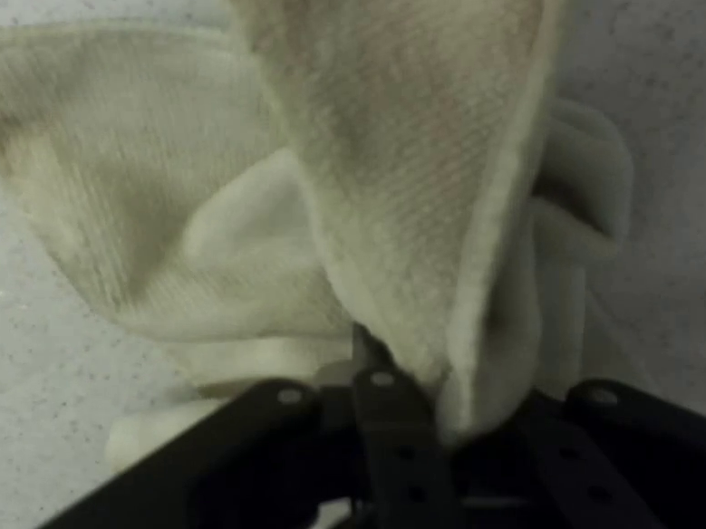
Please determine whether point (x=90, y=331) is closer to the camera than point (x=528, y=373). Return a boolean.
=> False
Could you estimate how far point (x=129, y=253) is from the camera, in centimetres?
=> 18.0 cm
Depth to point (x=114, y=91), please. Use centimetres.
=> 16.7 cm
Can you tell how much farther the camera is from point (x=254, y=179) than from point (x=167, y=516), in centimetres?
=> 7.9 cm
Estimate depth: point (x=82, y=43). Use centimetres.
=> 16.0 cm
